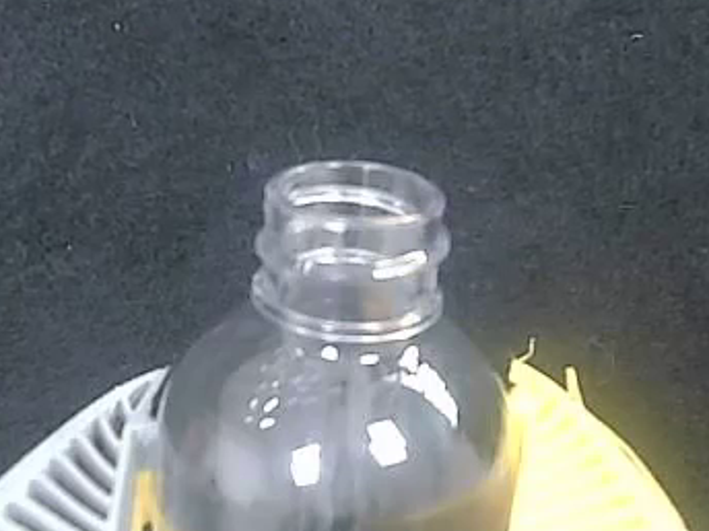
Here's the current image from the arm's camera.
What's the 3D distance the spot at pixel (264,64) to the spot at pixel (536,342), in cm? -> 7.6 centimetres
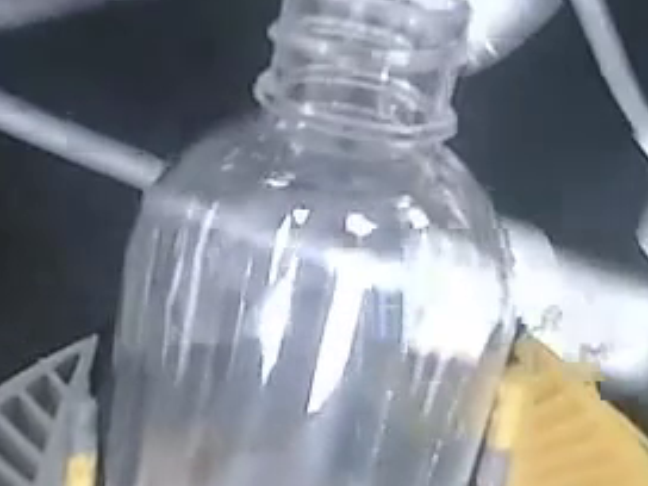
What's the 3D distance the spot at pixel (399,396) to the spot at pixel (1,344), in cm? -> 10.4 centimetres
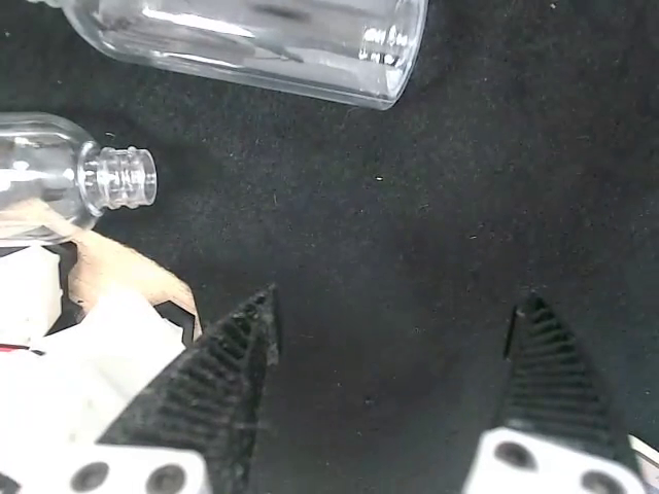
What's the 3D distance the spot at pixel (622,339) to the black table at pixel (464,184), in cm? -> 11.2 centimetres
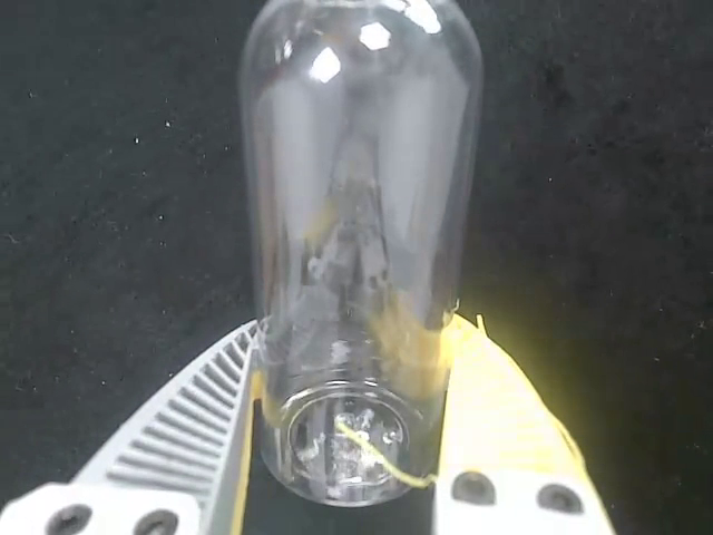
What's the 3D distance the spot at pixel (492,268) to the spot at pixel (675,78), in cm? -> 12.2 centimetres
